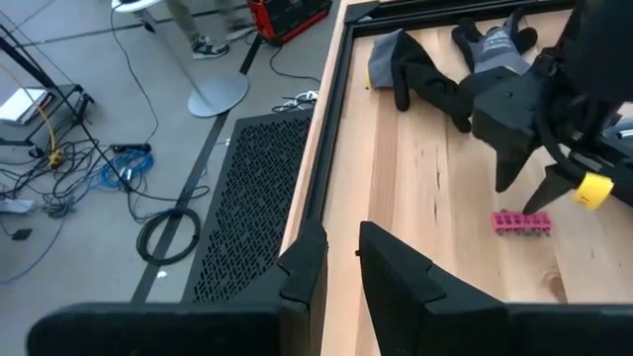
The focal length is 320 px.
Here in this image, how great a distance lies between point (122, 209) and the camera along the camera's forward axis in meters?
1.66

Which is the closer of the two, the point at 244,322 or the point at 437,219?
the point at 244,322

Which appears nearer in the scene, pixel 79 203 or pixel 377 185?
pixel 377 185

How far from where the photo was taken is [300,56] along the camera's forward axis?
2063 mm

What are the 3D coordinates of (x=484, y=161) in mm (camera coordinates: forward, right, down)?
(367, 190, -22)

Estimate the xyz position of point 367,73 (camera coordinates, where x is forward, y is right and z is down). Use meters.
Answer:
(0.509, 0.077, -0.171)

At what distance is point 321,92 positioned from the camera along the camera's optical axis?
1.640ft

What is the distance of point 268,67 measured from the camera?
2.08 meters

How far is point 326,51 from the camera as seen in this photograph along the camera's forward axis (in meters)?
2.00

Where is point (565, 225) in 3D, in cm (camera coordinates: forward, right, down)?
(30.5, 23.7, 4.3)

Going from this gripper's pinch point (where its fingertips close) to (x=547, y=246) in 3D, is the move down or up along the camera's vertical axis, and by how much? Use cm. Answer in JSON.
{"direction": "down", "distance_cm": 4.3}

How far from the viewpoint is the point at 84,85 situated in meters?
2.62

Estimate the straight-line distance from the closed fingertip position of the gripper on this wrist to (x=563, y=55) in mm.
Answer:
225

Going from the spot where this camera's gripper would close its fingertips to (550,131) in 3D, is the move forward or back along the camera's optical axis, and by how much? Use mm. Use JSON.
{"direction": "forward", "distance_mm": 113}

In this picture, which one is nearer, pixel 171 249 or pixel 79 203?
pixel 171 249

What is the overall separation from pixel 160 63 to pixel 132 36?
2.661ft

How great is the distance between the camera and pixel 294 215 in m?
0.38

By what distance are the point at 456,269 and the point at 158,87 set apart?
248.8 centimetres

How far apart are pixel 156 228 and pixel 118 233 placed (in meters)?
0.22

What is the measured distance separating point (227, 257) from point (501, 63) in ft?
1.80

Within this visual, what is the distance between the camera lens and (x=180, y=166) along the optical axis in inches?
68.50

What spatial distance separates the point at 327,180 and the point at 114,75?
2.88 m

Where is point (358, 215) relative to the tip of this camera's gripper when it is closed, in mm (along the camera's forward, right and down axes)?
(258, 35, 20)

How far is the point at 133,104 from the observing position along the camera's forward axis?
225.6cm

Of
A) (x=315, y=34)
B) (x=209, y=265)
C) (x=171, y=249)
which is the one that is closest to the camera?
(x=209, y=265)

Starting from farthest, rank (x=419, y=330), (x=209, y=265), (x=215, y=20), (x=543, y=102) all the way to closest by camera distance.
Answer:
(x=215, y=20), (x=209, y=265), (x=543, y=102), (x=419, y=330)

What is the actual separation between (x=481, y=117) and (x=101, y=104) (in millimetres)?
2803
